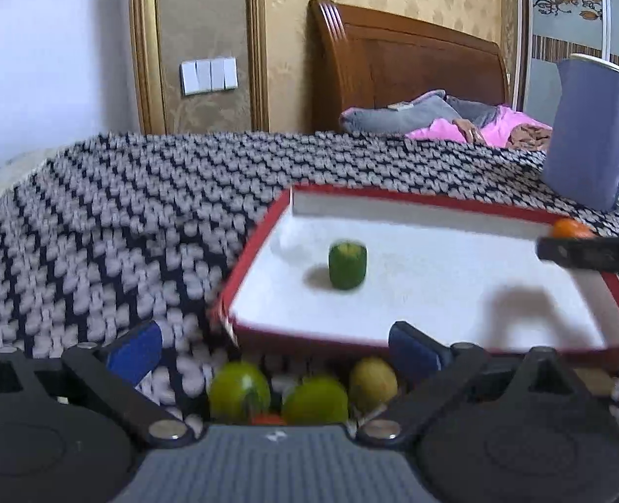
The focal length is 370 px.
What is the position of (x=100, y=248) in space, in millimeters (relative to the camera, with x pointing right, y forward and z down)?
(-202, 315, -2)

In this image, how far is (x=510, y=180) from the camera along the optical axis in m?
0.509

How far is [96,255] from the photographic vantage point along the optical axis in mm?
304

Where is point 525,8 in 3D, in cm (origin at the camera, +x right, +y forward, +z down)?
(206.9, 236.3, -217.2)

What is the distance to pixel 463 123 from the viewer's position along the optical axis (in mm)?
1067

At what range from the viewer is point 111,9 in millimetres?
705

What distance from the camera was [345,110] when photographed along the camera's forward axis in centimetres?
116.9

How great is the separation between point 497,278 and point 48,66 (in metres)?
1.014

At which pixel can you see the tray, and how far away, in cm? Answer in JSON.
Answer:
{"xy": [434, 205], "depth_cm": 34.6}

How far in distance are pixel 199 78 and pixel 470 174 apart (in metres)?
0.754

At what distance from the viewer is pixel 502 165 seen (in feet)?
1.841

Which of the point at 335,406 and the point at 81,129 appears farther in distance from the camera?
the point at 81,129

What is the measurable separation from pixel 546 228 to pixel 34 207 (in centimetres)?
62.8

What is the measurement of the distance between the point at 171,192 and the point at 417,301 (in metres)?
0.325

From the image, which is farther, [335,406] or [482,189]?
[482,189]

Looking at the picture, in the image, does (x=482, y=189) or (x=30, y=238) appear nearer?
(x=30, y=238)

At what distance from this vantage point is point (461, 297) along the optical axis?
0.892ft

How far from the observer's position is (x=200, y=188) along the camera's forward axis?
0.438 m
